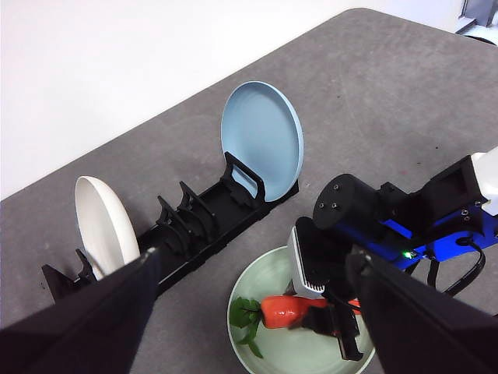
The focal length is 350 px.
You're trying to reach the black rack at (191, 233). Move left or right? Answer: left
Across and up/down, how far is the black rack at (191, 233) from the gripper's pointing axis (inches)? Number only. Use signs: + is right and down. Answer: (-3.9, 7.2)
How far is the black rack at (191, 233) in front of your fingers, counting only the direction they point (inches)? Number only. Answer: 14.5
